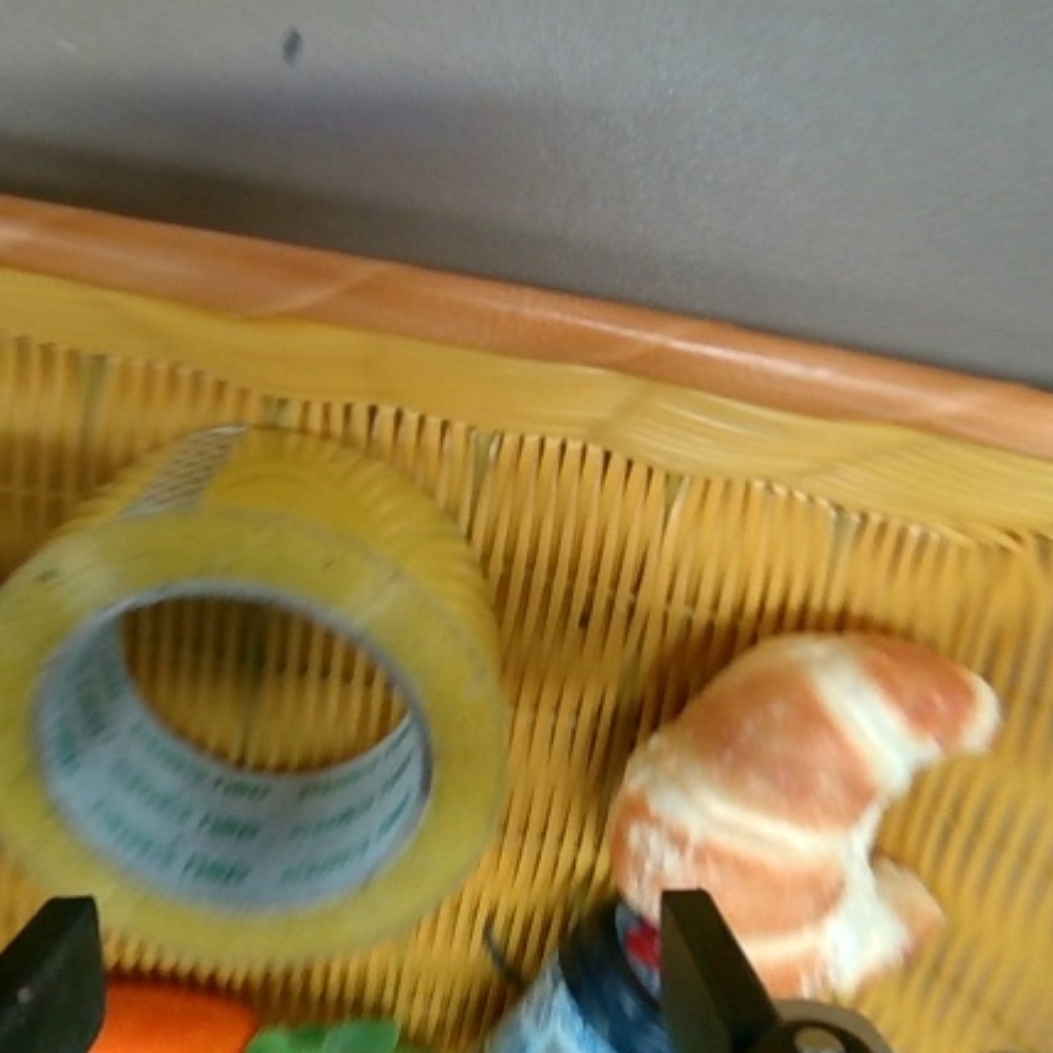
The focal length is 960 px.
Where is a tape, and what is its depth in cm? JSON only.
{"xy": [230, 864], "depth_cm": 21.9}
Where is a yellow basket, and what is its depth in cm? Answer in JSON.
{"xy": [677, 493], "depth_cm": 21.4}
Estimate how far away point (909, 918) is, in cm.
23.1
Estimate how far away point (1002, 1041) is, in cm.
22.9
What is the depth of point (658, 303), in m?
0.202
